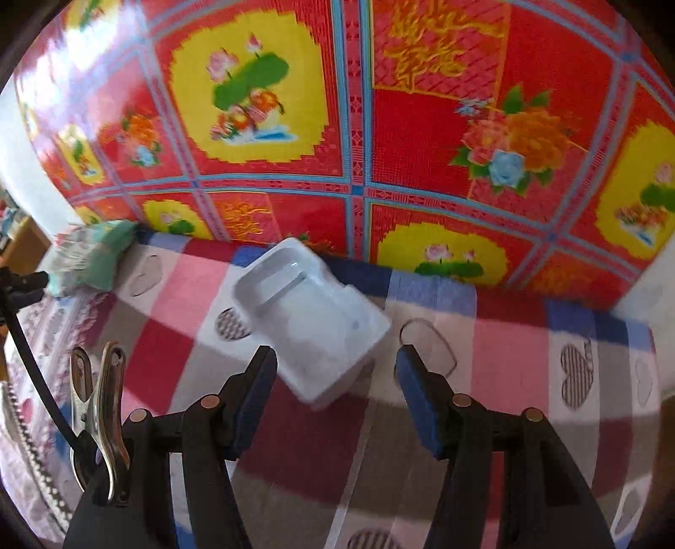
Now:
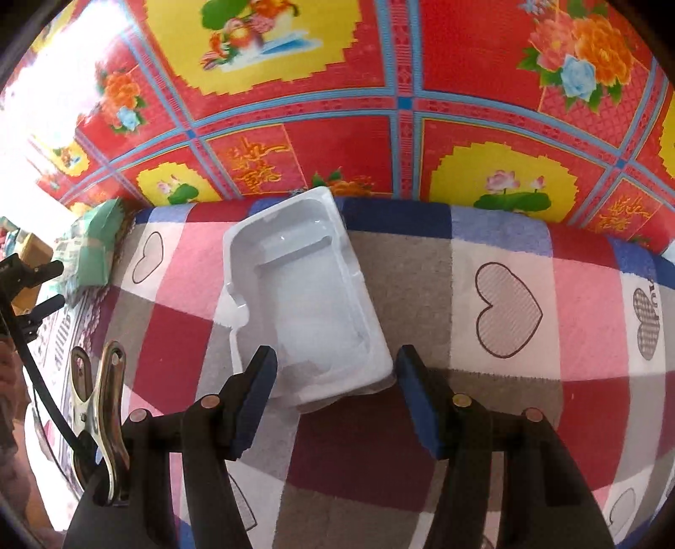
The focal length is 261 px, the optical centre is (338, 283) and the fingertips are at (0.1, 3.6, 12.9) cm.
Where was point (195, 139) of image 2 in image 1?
[198, 189]
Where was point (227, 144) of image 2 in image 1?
[222, 199]
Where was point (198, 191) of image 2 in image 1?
[195, 228]
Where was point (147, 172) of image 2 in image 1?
[154, 202]
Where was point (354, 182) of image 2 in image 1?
[318, 244]
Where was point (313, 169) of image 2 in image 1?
[287, 230]
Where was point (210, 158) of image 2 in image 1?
[208, 205]
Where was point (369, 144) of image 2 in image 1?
[329, 218]
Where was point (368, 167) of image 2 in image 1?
[328, 235]
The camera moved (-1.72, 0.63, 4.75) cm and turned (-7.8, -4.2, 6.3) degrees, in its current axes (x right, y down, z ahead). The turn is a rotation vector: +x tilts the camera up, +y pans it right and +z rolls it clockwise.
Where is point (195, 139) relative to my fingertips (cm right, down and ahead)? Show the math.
Same point in image 1: (198, 189)
Lens distortion: too large to triangulate
Depth by eye ≈ 14.4 cm
Right of the camera ≈ -10.2 cm
Down from the camera ≈ -10.2 cm
Offset = (right, down, depth) - fingertips = (-10.2, -10.2, 14.4) - (0.1, 3.6, 12.9) = (-10.3, -13.8, 1.5) cm
Would closing now pinch that exact spot? no
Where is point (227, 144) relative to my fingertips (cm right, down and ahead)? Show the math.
Same point in image 1: (222, 199)
Lens distortion: too large to triangulate
Depth by eye ≈ 14.8 cm
Right of the camera ≈ -7.6 cm
Down from the camera ≈ -9.5 cm
Offset = (right, down, depth) - fingertips = (-7.6, -9.5, 14.8) - (0.1, 3.6, 12.9) = (-7.7, -13.1, 1.9) cm
Would closing now pinch that exact spot? no
